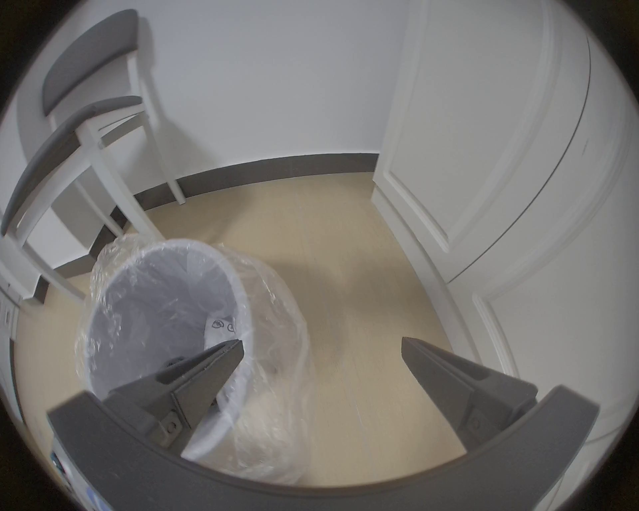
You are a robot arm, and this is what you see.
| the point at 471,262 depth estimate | 25.3 cm |
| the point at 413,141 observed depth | 32.4 cm |
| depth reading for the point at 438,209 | 31.2 cm |
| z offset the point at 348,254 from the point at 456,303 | 17.6 cm |
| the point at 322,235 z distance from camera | 50.4 cm |
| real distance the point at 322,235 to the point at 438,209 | 30.9 cm |
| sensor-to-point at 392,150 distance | 40.5 cm |
